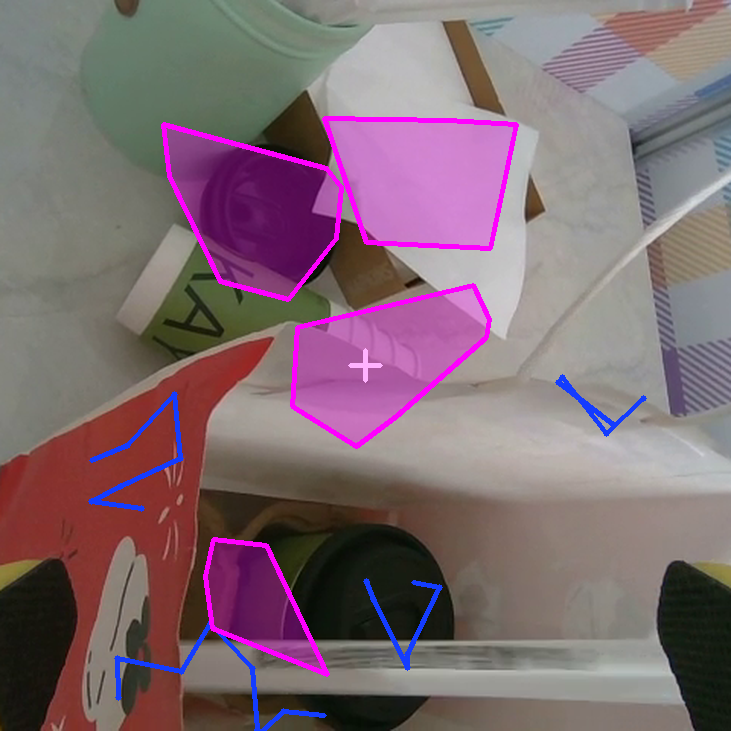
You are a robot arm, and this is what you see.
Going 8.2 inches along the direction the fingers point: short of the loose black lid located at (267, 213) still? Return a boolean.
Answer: true
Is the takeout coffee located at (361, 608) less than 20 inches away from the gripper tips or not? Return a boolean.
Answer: true
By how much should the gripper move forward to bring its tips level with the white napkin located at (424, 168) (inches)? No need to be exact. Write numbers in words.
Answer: sixteen inches
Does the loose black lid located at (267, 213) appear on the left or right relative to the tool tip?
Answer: left
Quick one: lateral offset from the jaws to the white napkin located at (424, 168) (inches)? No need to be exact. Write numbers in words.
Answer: two inches right
